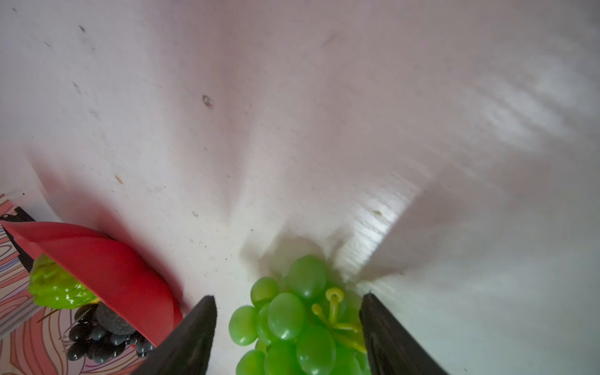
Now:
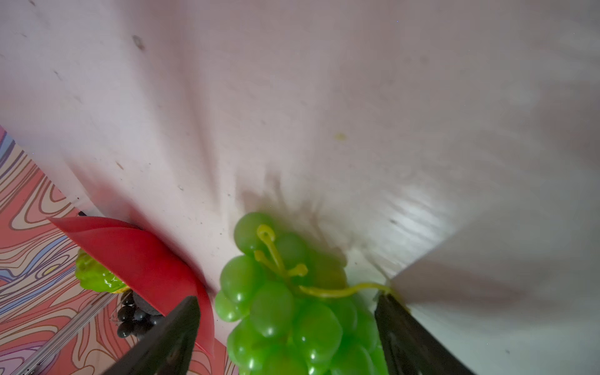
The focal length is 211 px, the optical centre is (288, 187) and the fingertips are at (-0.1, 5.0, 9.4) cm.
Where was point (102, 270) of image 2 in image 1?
[65, 284]
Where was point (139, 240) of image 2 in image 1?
[116, 253]
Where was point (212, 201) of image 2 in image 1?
[229, 231]
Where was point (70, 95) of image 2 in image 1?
[84, 108]
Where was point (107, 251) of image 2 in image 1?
[85, 265]
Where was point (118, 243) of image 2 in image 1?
[97, 257]
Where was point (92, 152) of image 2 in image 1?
[83, 160]
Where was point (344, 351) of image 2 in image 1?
out of view
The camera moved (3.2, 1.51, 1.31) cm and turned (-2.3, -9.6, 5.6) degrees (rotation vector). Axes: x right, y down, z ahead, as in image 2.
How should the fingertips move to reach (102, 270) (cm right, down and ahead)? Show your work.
Same point in image 1: (65, 284)
Lens distortion: small
With the camera's turn undone = (65, 284) rotated by (2.3, 9.6, -5.6) degrees = (140, 278)
Shift in x = 140 - 102 = 38 px
Pixels from centre = 140 - 288 = -148 px
Depth = (focal length × move right - pixels from centre × move ahead) / shift = (211 × 3.2 - (-148) × 1.31) / 38 = (675.2 - (-193.88)) / 38 = 869.08 / 38 = 22.9 cm
Right of the camera ≈ -20.3 cm
Down from the camera ≈ 8.5 cm
From the fingertips = (right, down, depth) - fingertips = (-20.3, 8.5, 22.9) - (-0.1, 5.0, 9.4) = (-20.2, 3.5, 13.5) cm
Between the fingers? no
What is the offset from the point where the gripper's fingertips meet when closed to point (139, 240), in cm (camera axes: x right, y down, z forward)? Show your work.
Same point in image 1: (116, 253)
Lens distortion: small
With the camera's turn undone = (116, 253) rotated by (2.3, 9.6, -5.6) degrees = (175, 250)
Shift in x = 175 - 139 = 36 px
Pixels from centre = 175 - 288 = -113 px
Depth = (focal length × move right - pixels from centre × move ahead) / shift = (211 × 3.2 - (-113) × 1.31) / 36 = (675.2 - (-148.03)) / 36 = 823.23 / 36 = 22.9 cm
Right of the camera ≈ -16.2 cm
Down from the camera ≈ 5.4 cm
From the fingertips = (right, down, depth) - fingertips = (-16.2, 5.4, 22.9) - (-0.1, 5.0, 9.4) = (-16.1, 0.4, 13.5) cm
Between the fingers? no
